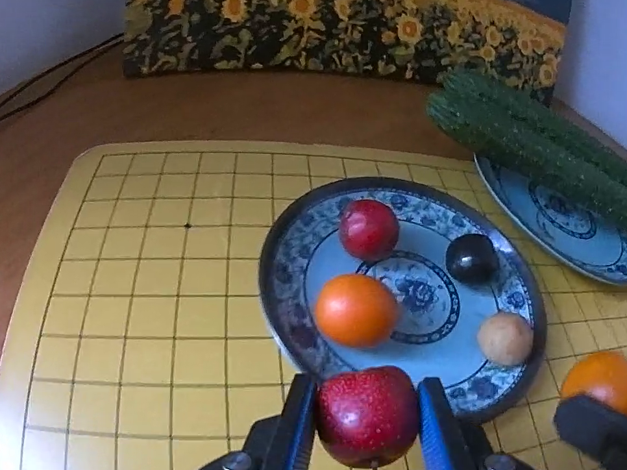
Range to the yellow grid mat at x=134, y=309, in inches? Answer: 6.4 in
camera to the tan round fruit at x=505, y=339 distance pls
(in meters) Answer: 0.169 m
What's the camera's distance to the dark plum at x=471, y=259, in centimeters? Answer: 19.6 cm
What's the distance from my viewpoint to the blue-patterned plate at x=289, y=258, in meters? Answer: 0.190 m
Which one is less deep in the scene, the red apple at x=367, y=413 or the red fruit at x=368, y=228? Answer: The red apple
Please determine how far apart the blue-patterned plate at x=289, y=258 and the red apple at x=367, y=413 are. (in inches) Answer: 4.1 in
